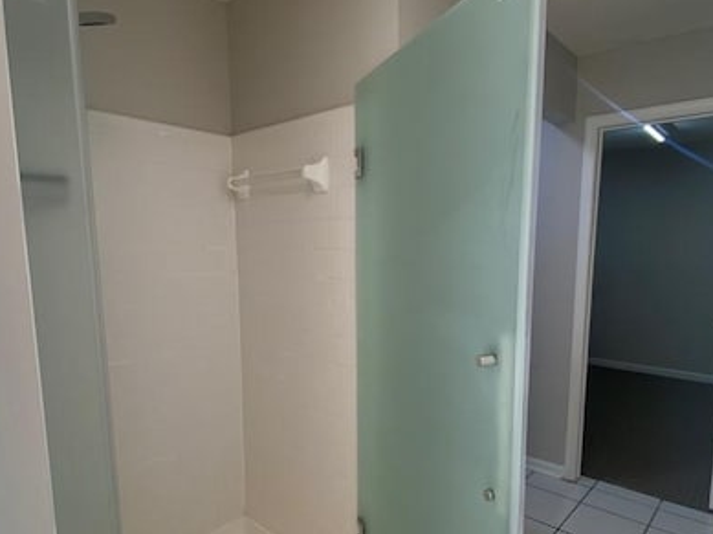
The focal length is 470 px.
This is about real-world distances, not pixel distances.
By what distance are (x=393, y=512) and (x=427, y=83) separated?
1349 millimetres

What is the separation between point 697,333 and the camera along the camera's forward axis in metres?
4.98

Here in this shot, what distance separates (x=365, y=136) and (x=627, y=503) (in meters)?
2.41

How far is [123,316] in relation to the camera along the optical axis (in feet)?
6.41

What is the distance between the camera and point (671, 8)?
2169 millimetres

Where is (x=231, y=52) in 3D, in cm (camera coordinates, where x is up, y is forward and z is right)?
(95, 227, -56)

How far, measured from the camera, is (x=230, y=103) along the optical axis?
90.5 inches

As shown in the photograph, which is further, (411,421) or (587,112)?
(587,112)

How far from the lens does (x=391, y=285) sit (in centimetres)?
154

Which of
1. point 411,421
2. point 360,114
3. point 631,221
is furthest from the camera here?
point 631,221

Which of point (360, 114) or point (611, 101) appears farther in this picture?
point (611, 101)

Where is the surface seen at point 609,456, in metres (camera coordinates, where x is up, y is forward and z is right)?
(-1.29, 3.03, 1.72)

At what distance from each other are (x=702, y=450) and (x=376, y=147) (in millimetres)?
3288

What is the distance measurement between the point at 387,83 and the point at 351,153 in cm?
32

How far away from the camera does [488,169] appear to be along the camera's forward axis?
1.11m

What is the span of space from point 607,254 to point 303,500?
492 centimetres

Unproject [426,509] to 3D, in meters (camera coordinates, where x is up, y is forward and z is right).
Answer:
(-0.74, 1.37, 0.21)

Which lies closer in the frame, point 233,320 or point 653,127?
point 233,320

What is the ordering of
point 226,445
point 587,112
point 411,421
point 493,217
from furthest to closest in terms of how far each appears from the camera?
1. point 587,112
2. point 226,445
3. point 411,421
4. point 493,217

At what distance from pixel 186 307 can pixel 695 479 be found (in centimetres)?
307

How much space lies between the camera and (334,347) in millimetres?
1870

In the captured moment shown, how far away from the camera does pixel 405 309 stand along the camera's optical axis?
1462 millimetres

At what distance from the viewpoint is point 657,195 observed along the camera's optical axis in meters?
5.14
